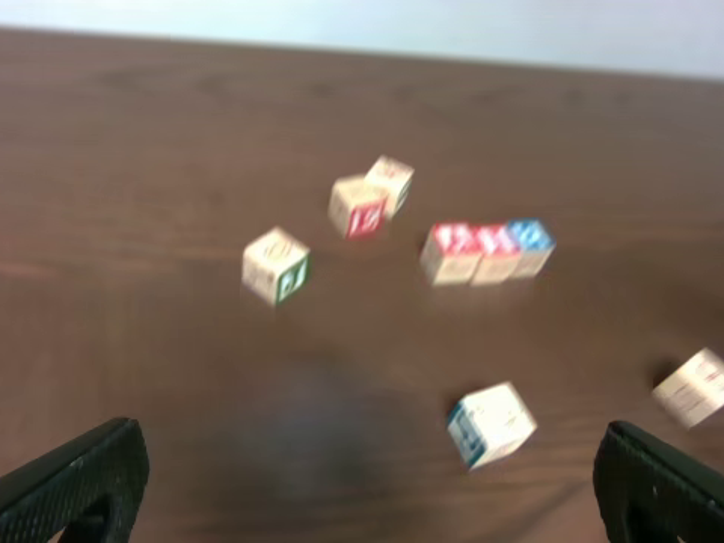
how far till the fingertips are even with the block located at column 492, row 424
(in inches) 4.8 in ahead.
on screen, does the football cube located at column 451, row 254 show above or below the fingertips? In the photo, the football cube located at column 451, row 254 is above the fingertips.
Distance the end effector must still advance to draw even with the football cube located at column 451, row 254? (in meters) Roughly 0.239 m ahead of the tips.
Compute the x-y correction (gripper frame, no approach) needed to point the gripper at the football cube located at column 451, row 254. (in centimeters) The gripper should go 5.9 cm right and 6.6 cm down.
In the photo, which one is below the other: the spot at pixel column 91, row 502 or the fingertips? The spot at pixel column 91, row 502 appears below the fingertips in the photo.
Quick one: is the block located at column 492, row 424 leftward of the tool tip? No
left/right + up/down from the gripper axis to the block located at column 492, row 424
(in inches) The sideways and vertical offset from the gripper's axis to the block located at column 492, row 424 is 2.6 in right and 4.4 in down.
